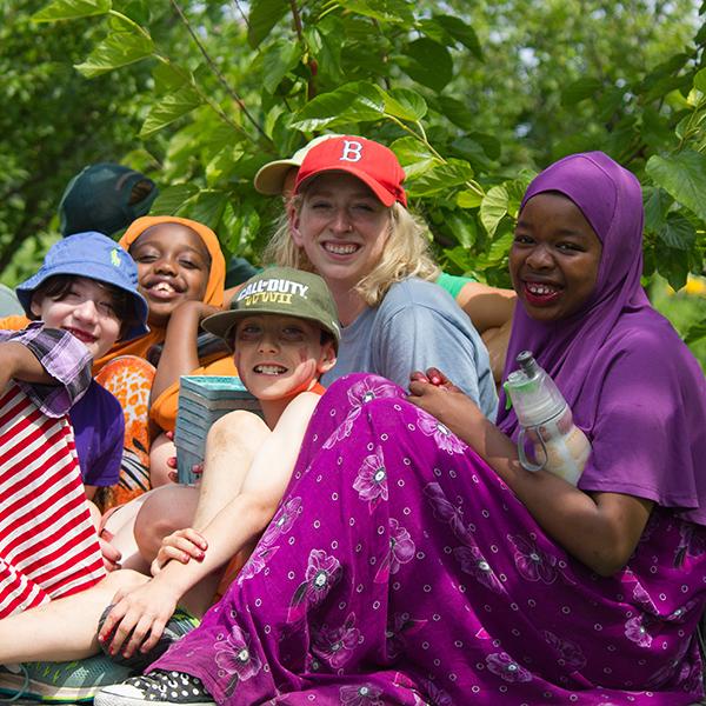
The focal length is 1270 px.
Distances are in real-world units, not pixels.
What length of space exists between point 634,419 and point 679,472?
0.16 metres

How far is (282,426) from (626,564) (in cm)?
92

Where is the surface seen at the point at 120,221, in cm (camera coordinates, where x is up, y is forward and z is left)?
(56, 544, 99)

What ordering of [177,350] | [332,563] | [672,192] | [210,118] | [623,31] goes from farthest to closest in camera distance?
[623,31] → [210,118] → [177,350] → [672,192] → [332,563]

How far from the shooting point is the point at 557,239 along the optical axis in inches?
116

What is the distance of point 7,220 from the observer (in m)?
9.52

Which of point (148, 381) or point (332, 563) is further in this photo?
point (148, 381)

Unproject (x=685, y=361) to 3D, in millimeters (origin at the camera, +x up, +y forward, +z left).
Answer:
(-19, 2764, -723)

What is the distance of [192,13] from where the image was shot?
8562 millimetres

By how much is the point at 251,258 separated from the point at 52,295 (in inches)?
79.1

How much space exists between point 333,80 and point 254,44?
1.26ft

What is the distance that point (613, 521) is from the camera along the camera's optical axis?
2584mm

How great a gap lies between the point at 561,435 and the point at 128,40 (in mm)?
2637

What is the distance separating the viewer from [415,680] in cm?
278

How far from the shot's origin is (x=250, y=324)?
11.2 feet

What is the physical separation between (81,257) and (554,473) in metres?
1.68

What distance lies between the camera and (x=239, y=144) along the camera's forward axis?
16.7 ft

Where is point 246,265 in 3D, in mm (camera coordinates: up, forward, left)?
(366, 5309, 445)

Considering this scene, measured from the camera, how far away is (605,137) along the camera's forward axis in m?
4.70

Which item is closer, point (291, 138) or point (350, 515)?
point (350, 515)

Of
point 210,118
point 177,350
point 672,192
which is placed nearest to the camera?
point 672,192

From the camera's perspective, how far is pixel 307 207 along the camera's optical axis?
3871 mm
